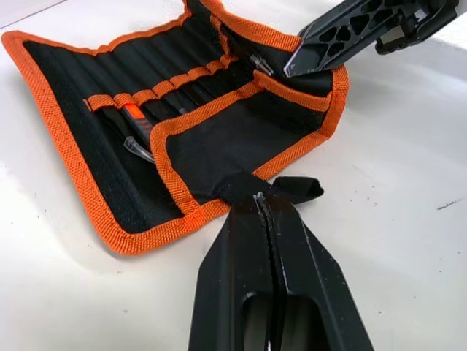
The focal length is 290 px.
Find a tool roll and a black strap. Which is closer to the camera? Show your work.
Tool roll: pixel (168, 118), depth ≈ 17.2 cm
Black strap: pixel (299, 189), depth ≈ 14.7 cm
Depths: 14.7 < 17.2
Answer: black strap
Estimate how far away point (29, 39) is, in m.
0.174
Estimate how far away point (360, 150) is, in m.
0.183
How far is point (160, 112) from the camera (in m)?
0.175
